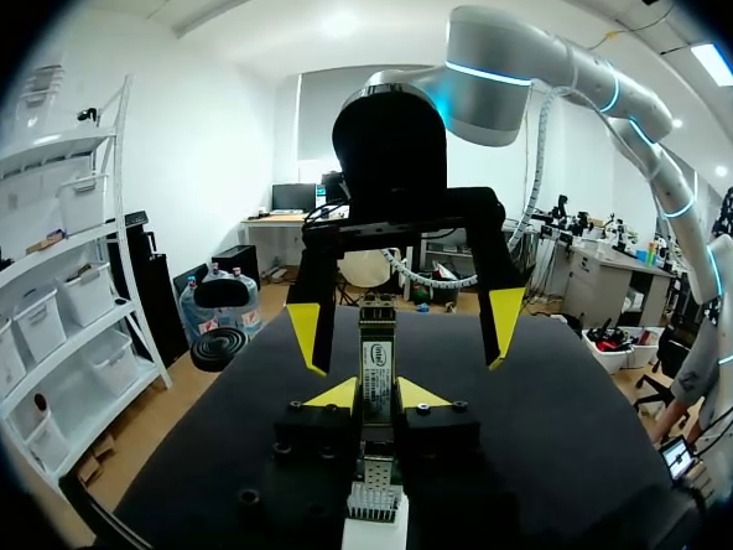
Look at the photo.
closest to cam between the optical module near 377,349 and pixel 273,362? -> the optical module near 377,349
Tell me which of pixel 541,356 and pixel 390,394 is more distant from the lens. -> pixel 541,356
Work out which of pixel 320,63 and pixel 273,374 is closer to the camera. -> pixel 273,374
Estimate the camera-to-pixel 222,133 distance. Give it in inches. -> 79.6 inches
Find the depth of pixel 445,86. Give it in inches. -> 8.8 inches
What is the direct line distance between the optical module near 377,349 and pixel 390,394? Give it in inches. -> 0.8 inches
